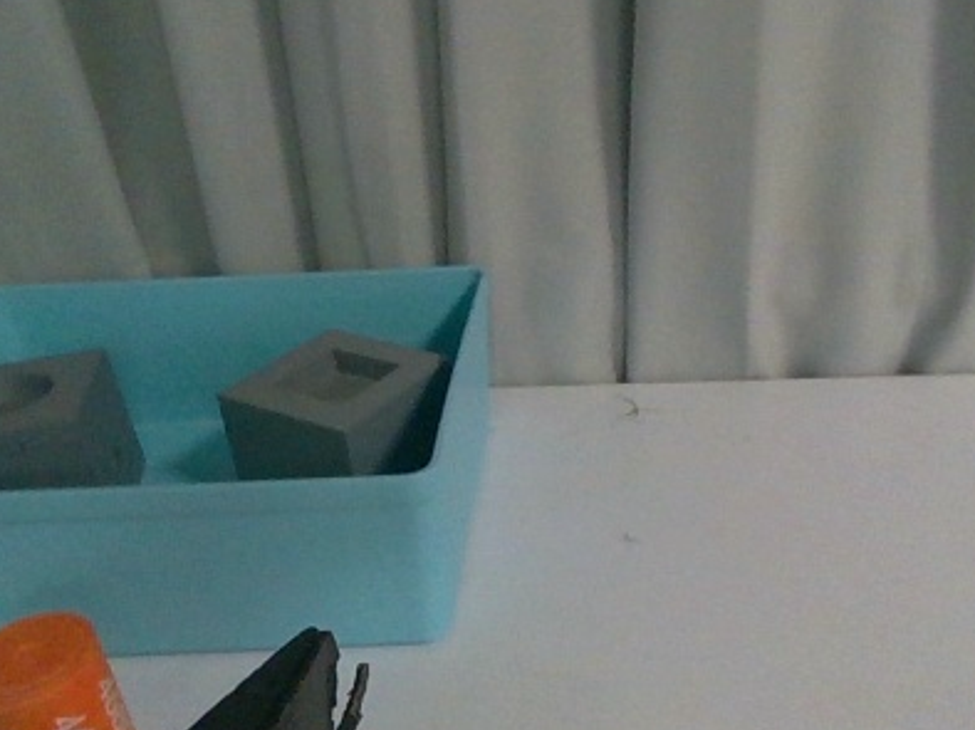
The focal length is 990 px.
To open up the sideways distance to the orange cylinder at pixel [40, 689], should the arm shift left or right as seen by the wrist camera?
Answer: right
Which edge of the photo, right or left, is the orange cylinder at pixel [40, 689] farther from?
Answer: right
